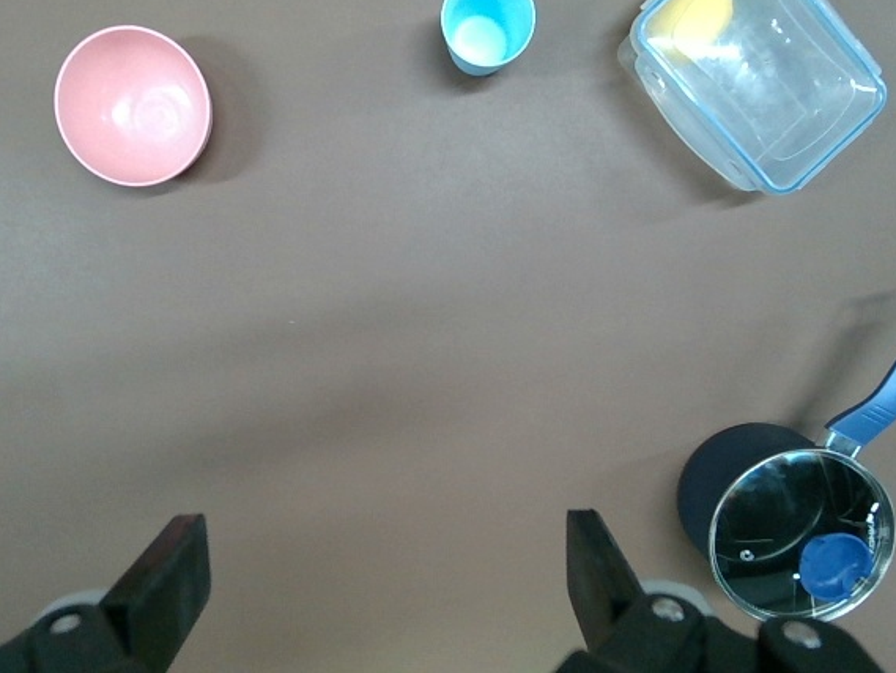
Input: What distance is the pink bowl located at (134,112) from the camera at, in cm? Format: JSON
Output: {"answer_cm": 56.4}
Input: In this image, is the pink bowl located at (134,112) narrower than 10 centimeters? Format: JSON
Output: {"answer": false}
Input: need distance the white-patched blue cup located at (487,11) to the pink bowl located at (134,112)
I need it in cm. Format: JSON
Output: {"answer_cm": 34.0}
